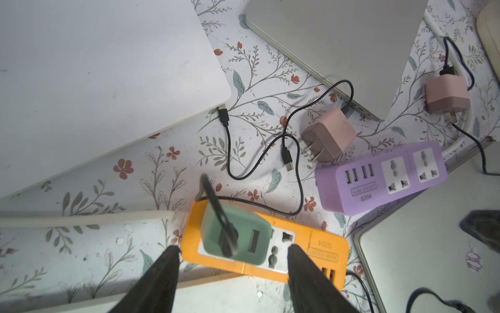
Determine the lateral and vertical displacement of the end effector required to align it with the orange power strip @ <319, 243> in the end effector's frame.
Go 7.6 centimeters right and 5.4 centimeters down.
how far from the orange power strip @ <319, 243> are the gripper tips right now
My estimate: 10.5 centimeters.
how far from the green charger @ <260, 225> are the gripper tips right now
My estimate: 2.1 centimeters.
